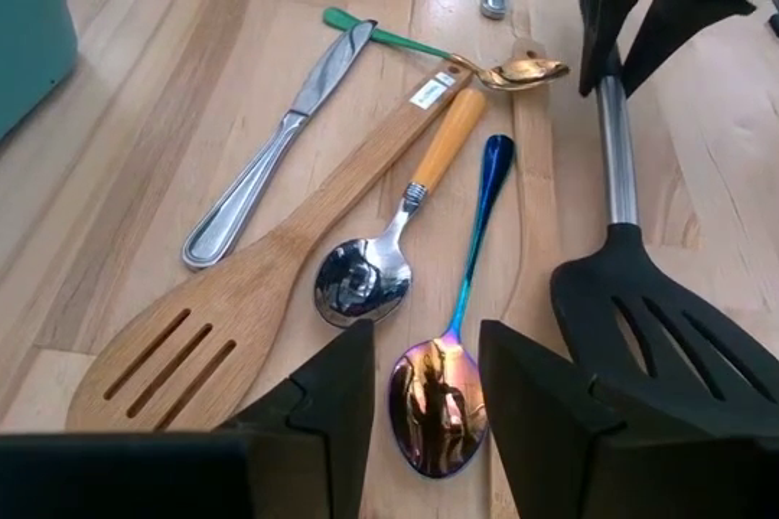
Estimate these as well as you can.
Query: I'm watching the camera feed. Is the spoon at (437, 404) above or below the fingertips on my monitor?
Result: below
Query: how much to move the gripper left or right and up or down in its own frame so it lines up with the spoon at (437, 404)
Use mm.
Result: 9 mm right, 57 mm down
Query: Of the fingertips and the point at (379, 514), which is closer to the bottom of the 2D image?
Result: the point at (379, 514)
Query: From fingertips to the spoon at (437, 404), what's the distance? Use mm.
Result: 79 mm
